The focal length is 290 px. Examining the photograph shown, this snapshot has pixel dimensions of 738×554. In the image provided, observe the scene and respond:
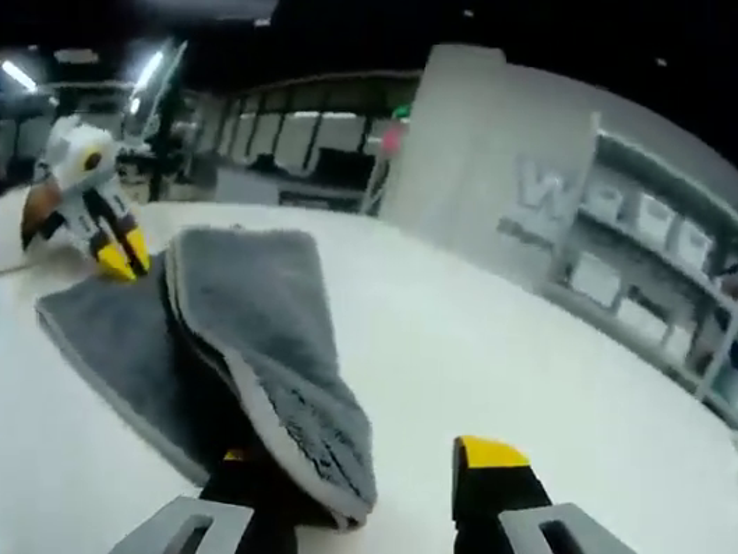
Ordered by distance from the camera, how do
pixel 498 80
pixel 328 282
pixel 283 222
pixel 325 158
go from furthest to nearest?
pixel 325 158
pixel 498 80
pixel 283 222
pixel 328 282

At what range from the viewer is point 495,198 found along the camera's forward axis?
2399 millimetres

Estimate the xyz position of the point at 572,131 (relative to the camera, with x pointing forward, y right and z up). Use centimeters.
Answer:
(190.1, 175.1, 131.1)

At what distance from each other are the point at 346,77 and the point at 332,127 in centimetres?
83.0

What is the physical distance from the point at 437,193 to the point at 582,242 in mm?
1350

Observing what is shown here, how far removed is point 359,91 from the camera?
3671 millimetres

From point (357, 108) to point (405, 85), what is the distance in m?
0.787

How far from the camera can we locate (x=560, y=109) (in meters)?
1.921

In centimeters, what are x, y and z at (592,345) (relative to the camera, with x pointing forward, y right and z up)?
(50.4, 49.2, -13.8)

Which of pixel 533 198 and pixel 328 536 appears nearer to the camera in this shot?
pixel 328 536

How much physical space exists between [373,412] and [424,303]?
0.254 metres

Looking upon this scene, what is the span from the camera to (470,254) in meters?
2.593

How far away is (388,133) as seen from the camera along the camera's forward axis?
100.98 inches

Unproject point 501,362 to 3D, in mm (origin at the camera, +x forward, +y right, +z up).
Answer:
(317, 158, -99)

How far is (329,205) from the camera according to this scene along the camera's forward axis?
261.8 cm

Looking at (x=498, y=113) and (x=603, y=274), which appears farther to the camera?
(x=498, y=113)

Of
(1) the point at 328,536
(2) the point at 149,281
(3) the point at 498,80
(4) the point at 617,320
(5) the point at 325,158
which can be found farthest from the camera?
(5) the point at 325,158

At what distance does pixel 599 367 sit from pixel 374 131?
12.741ft

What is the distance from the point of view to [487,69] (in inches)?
81.84

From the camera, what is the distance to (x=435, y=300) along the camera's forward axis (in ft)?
1.481

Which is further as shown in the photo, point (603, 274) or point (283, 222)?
point (603, 274)

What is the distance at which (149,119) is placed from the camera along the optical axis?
1.363ft

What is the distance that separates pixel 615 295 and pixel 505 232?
1.108 metres
